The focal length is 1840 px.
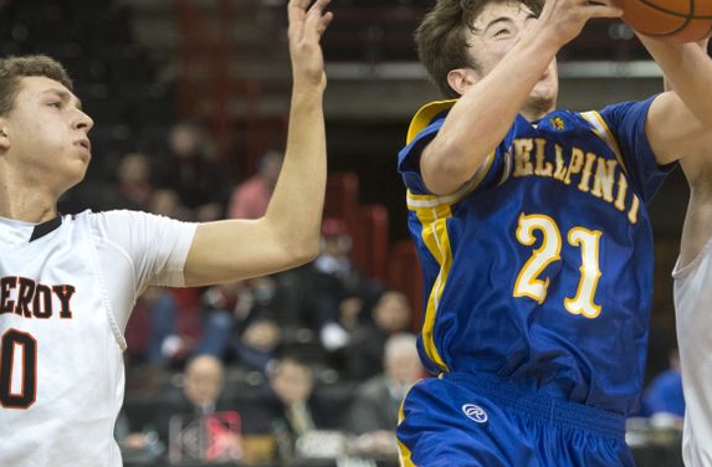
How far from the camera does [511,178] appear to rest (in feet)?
14.0

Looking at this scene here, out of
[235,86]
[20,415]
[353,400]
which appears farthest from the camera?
[235,86]

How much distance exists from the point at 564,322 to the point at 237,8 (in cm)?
1380

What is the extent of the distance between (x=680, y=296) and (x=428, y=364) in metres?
0.65

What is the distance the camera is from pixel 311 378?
466 inches

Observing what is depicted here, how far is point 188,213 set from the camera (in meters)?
13.1

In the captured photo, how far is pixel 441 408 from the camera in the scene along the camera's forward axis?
13.8ft

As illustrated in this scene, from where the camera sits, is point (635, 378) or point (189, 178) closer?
point (635, 378)

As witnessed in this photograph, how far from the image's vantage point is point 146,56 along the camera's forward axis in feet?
51.2

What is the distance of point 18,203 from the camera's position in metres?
4.11

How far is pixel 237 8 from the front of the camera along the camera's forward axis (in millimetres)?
17659

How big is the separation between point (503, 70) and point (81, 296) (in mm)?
1029

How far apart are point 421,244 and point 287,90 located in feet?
41.6

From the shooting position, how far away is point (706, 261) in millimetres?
4497

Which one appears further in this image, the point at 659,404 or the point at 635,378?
the point at 659,404

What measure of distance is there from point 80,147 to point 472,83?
989 millimetres

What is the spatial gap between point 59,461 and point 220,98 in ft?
39.7

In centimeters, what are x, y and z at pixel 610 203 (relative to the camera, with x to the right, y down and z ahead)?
(59, -7, 431)

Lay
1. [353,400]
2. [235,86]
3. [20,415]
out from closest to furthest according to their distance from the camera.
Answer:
[20,415] < [353,400] < [235,86]

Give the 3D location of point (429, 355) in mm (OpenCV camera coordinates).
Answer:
(175, 293, 4405)

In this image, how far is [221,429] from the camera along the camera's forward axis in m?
11.0

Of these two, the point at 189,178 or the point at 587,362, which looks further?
the point at 189,178

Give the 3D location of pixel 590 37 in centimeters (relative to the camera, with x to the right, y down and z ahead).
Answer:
(216, -180, 1696)
